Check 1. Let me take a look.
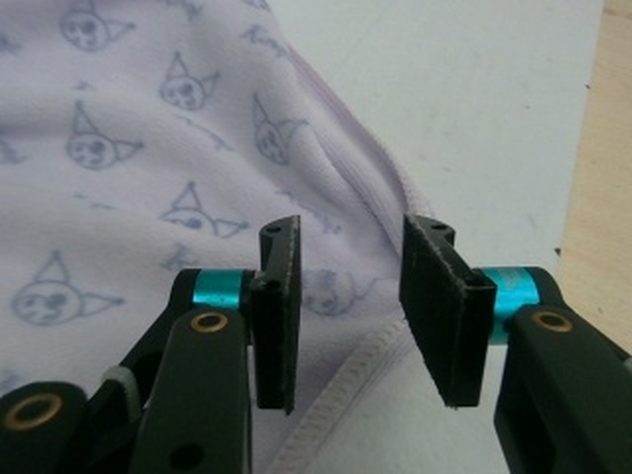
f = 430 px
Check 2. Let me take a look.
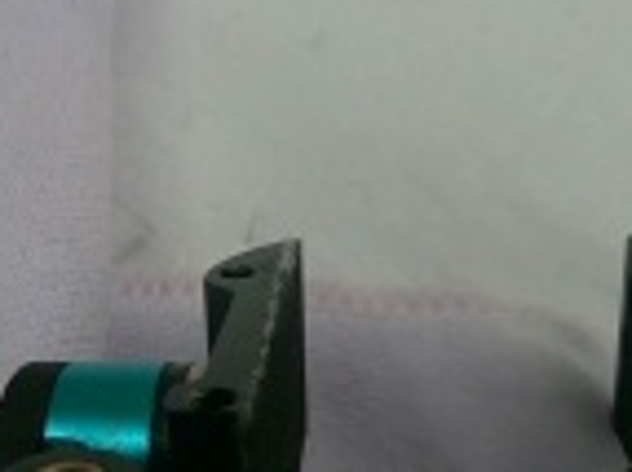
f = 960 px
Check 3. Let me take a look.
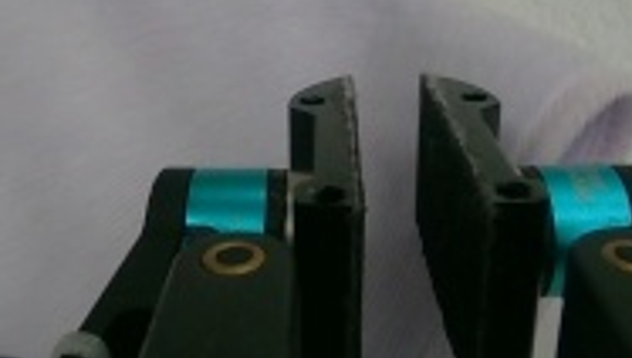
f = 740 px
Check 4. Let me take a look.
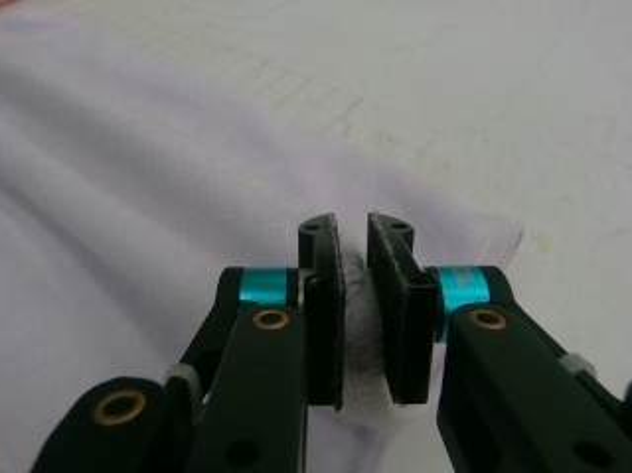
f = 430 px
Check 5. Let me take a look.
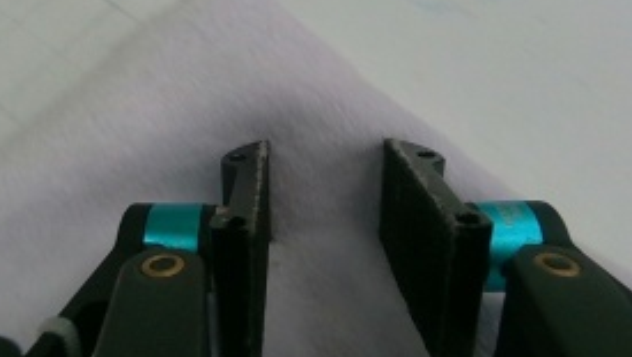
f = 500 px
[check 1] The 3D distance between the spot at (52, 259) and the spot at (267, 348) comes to 9 cm.
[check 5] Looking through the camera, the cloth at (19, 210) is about 11 cm away.
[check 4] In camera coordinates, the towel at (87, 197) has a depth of 18 cm.
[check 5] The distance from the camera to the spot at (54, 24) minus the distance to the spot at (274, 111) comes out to 2 cm.
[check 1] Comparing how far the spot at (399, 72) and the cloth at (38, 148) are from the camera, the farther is the spot at (399, 72).
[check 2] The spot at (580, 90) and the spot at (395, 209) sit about 3 cm from each other.
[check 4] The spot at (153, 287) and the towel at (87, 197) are 6 cm apart.
